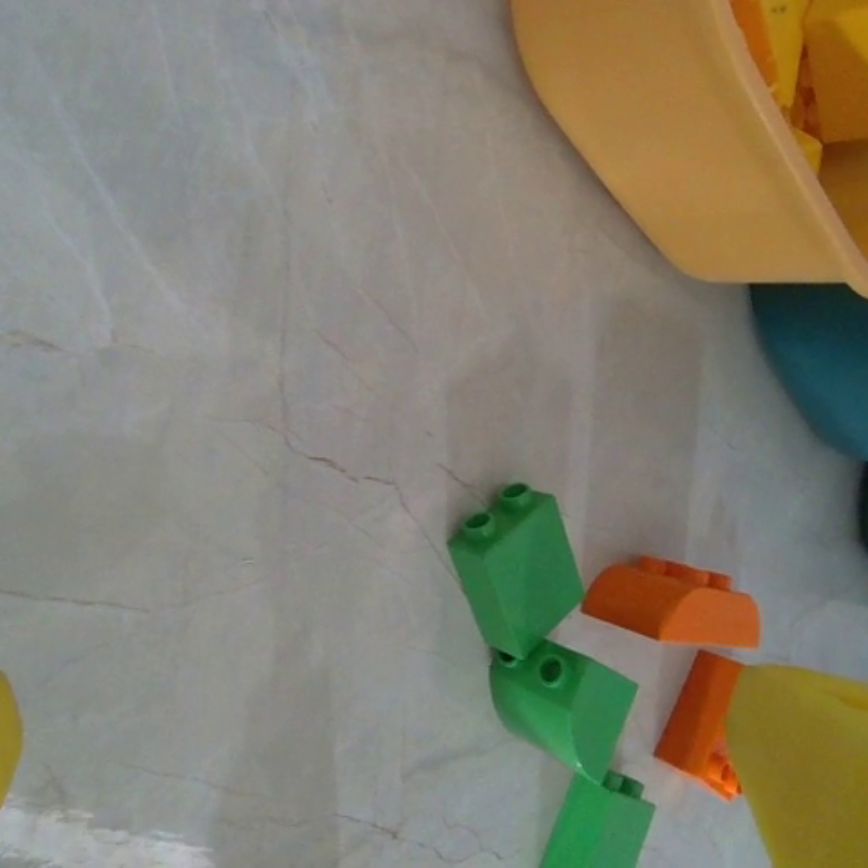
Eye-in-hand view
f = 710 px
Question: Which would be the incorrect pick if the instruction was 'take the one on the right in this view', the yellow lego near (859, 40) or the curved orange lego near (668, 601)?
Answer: the curved orange lego

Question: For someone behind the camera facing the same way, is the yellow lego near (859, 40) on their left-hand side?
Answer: no

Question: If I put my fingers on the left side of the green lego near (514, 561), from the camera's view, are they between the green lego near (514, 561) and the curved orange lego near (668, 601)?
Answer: no

